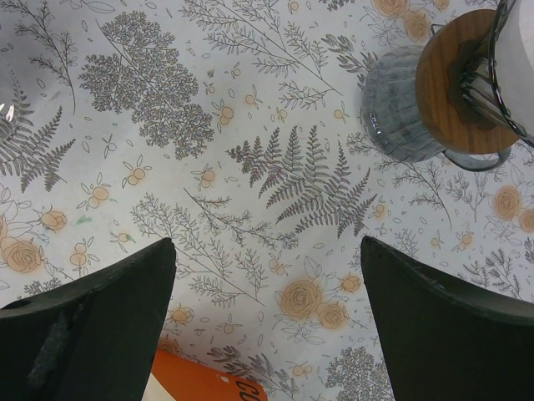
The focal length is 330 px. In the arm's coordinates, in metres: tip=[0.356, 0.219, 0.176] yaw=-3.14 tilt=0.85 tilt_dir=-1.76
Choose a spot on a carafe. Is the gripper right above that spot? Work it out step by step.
Carafe: pixel (450, 83)
Spot straight below the gripper: (232, 217)
Error right in the picture ~ 0.142 m
Error up in the picture ~ 0.098 m
Picture right, in the arm's axes = (cos(yaw), sin(yaw)) = (cos(-3.14), sin(-3.14)) = (-1.000, -0.002)
Picture up, in the arm's axes = (-sin(yaw), cos(yaw)) = (0.002, -1.000)
Move = error right * picture right + error up * picture up = 0.142 * (-1.000, -0.002) + 0.098 * (0.002, -1.000) = (-0.142, -0.098) m
Target = tip + move = (0.356, 0.219) + (-0.142, -0.098) = (0.214, 0.121) m
Length of the move = sqrt((-0.142)**2 + (-0.098)**2) = 0.173 m
Lined up (within 0.02 m)? 0.173 >= 0.02, so no
